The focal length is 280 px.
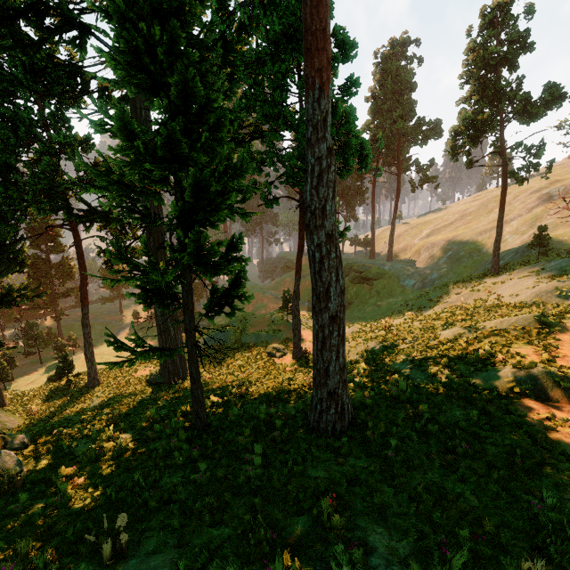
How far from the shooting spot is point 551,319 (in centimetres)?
1202

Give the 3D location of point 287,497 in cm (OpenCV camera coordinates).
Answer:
(5, 434, 582)

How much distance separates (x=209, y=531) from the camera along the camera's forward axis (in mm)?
5344

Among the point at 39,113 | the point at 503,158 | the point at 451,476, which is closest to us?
the point at 451,476

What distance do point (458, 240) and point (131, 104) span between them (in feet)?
155

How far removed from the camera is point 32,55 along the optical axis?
1609 centimetres

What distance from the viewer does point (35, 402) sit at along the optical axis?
23203mm

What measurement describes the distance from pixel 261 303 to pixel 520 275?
119 ft

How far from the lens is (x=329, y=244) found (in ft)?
23.9

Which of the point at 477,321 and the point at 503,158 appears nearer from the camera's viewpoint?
the point at 477,321

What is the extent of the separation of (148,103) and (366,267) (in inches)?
1692

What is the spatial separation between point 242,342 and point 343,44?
2388 centimetres

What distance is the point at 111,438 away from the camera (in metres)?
9.92

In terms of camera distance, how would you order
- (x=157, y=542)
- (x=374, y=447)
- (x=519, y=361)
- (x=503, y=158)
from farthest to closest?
1. (x=503, y=158)
2. (x=519, y=361)
3. (x=374, y=447)
4. (x=157, y=542)

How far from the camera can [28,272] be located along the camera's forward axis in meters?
47.0

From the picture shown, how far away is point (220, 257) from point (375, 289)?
38.8 meters

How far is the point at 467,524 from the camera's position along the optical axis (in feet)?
15.1

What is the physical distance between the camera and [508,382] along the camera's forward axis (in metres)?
8.70

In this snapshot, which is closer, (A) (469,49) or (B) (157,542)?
(B) (157,542)

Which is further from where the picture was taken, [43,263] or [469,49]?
[43,263]

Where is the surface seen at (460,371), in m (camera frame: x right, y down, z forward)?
(6.12, 3.02, 9.91)

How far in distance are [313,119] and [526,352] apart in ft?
36.2

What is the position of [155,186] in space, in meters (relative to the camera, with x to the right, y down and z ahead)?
(-4.46, -3.39, 9.80)
